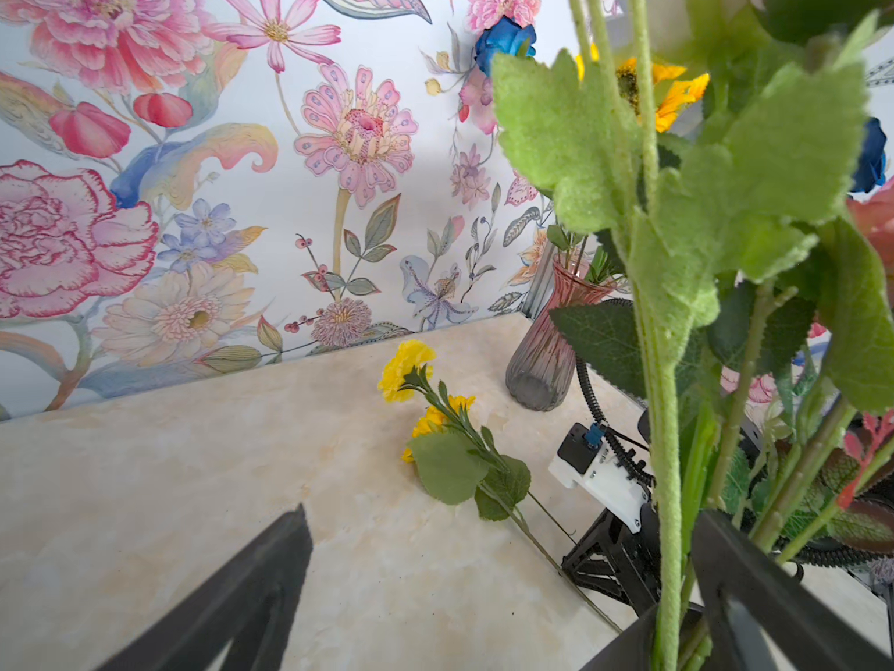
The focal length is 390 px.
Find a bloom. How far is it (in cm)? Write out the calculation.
Location: (43, 242)
Edge pixels: (53, 174), (53, 316)
Span in the image = 316 - 174 = 142 px
Physical span ≈ 12.2 cm
Depth = focal length * physical span / span in the image = 390 * 12.2 / 142 = 33.5 cm
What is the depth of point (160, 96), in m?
0.334
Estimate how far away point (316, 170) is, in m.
0.454
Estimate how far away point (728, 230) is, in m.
0.096
